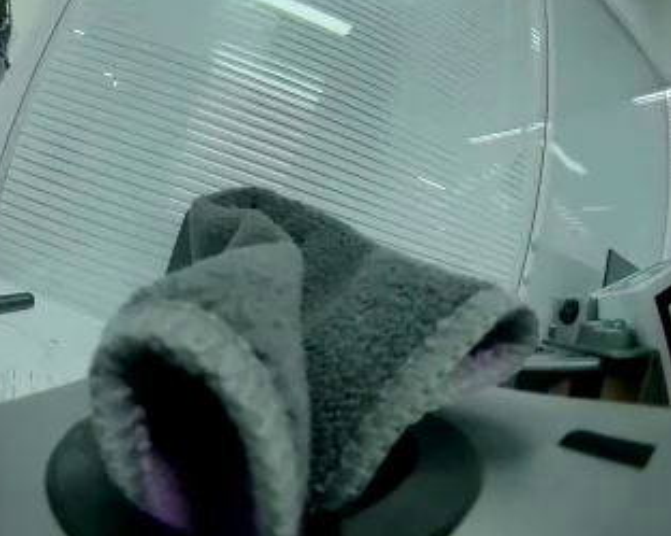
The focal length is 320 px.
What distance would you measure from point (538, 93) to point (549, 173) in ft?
0.818

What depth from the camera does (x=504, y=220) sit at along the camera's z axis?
875 mm

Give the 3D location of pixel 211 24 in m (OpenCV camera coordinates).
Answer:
(-0.227, -0.477, 0.491)

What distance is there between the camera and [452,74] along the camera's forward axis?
73.9cm

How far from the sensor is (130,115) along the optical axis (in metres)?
0.468

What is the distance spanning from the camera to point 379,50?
0.648m

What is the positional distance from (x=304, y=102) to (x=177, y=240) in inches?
14.68

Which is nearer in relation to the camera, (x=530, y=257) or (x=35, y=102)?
(x=35, y=102)

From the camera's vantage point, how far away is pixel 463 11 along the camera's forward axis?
73.2 centimetres

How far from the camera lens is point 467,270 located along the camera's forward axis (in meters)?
0.844

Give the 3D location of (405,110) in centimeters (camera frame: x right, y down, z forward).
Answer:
(17.3, -34.9, 69.8)

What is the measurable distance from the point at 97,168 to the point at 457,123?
0.818 m

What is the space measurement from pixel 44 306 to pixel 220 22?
64.4cm

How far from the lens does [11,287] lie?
420 millimetres

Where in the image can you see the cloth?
(300, 328)

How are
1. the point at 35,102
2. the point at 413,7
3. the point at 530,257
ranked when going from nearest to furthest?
the point at 35,102
the point at 413,7
the point at 530,257

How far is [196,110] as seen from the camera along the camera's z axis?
1.701 feet

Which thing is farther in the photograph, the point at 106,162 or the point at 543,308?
the point at 543,308
